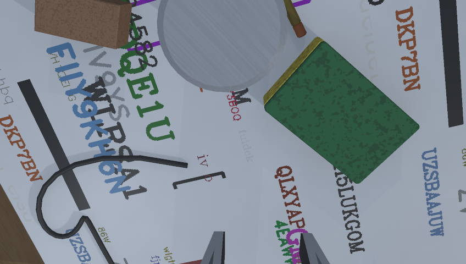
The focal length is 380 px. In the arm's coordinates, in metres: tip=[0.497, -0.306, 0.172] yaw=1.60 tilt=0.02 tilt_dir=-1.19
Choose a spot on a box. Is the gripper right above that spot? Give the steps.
Box: pixel (85, 20)
Spot straight below the gripper: (255, 107)
Error right in the picture ≈ -0.126 m
Error up in the picture ≈ 0.075 m
Picture right, in the arm's axes = (cos(yaw), sin(yaw)) = (cos(1.60), sin(1.60)) = (-0.029, 1.000)
Picture up, in the arm's axes = (-sin(yaw), cos(yaw)) = (-1.000, -0.029)
Move = error right × picture right + error up × picture up = -0.126 × (-0.029, 1.000) + 0.075 × (-1.000, -0.029) = (-0.071, -0.128) m
New position = tip + move = (0.497, -0.306) + (-0.071, -0.128) = (0.426, -0.434) m
Length of the move = √((-0.071)² + (-0.128)²) = 0.146 m
Lined up (within 0.02 m)? 0.146 ≥ 0.02, so no
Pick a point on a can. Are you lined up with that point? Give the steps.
Can: pixel (222, 40)
Spot straight below the gripper: (255, 107)
Error right in the picture ≈ -0.020 m
Error up in the picture ≈ 0.074 m
Picture right, in the arm's axes = (cos(yaw), sin(yaw)) = (cos(1.60), sin(1.60)) = (-0.029, 1.000)
Picture up, in the arm's axes = (-sin(yaw), cos(yaw)) = (-1.000, -0.029)
Move = error right × picture right + error up × picture up = -0.020 × (-0.029, 1.000) + 0.074 × (-1.000, -0.029) = (-0.073, -0.022) m
New position = tip + move = (0.497, -0.306) + (-0.073, -0.022) = (0.424, -0.328) m
Length of the move = √((-0.073)² + (-0.022)²) = 0.076 m
Lined up (within 0.02 m)? 0.076 ≥ 0.02, so no
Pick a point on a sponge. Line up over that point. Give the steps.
Sponge: pixel (338, 111)
Spot straight below the gripper: (255, 107)
Error right in the picture ≈ 0.064 m
Error up in the picture ≈ 0.007 m
Picture right, in the arm's axes = (cos(yaw), sin(yaw)) = (cos(1.60), sin(1.60)) = (-0.029, 1.000)
Picture up, in the arm's axes = (-sin(yaw), cos(yaw)) = (-1.000, -0.029)
Move = error right × picture right + error up × picture up = 0.064 × (-0.029, 1.000) + 0.007 × (-1.000, -0.029) = (-0.009, 0.064) m
New position = tip + move = (0.497, -0.306) + (-0.009, 0.064) = (0.488, -0.242) m
Length of the move = √((-0.009)² + 0.064²) = 0.065 m
Lined up before the move (within 0.02 m)? 0.065 ≥ 0.02, so no
